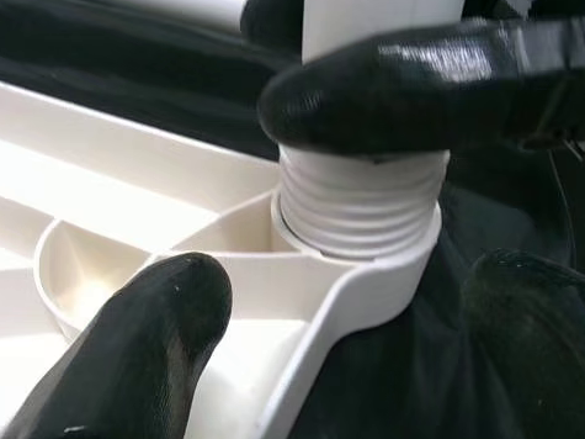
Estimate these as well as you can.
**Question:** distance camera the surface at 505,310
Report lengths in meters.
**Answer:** Approx. 0.083 meters.

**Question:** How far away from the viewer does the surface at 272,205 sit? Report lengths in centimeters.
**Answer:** Approx. 18.0 centimeters.

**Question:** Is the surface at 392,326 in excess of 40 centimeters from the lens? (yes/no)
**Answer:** No.

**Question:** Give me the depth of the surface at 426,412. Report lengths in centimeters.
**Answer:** Approx. 15.6 centimeters.

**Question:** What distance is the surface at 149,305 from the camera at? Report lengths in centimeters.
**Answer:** Approx. 7.6 centimeters.

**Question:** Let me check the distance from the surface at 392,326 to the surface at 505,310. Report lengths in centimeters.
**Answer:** Approx. 10.1 centimeters.

